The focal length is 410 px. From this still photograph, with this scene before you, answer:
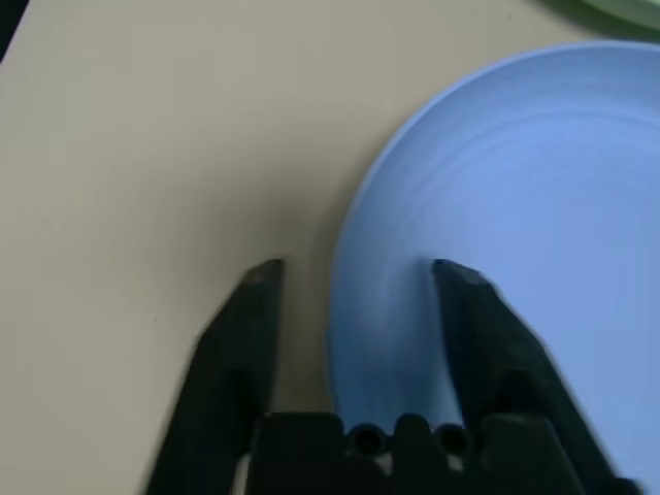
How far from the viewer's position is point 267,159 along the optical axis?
0.153 m

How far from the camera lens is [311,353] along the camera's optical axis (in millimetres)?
138

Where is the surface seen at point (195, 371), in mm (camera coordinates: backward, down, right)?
(-75, 23, -25)

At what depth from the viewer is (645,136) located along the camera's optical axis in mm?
137

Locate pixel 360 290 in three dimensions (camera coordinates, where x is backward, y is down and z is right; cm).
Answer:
(-12.2, 1.2, 0.9)

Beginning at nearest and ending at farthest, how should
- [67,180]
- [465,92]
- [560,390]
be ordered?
[560,390], [465,92], [67,180]

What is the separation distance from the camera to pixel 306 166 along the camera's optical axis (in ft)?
0.500

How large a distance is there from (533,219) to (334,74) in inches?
3.66

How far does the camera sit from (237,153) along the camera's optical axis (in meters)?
0.153

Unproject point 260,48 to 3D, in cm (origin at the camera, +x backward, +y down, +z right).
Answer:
(-16.4, -8.1, -2.8)

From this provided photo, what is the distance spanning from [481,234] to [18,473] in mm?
164

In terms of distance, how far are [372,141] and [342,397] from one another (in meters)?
0.093

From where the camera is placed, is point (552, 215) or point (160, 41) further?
point (160, 41)

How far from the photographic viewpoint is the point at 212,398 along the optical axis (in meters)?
0.070

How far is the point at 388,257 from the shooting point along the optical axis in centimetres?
12.5

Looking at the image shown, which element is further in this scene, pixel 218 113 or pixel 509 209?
pixel 218 113

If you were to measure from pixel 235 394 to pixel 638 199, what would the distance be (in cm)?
14.2

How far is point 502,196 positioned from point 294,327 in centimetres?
8.2

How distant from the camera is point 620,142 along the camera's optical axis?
136 millimetres

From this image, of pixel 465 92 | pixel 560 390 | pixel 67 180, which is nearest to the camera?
pixel 560 390

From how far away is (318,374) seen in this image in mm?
137

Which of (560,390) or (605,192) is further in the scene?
(605,192)

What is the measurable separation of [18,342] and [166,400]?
0.055 metres
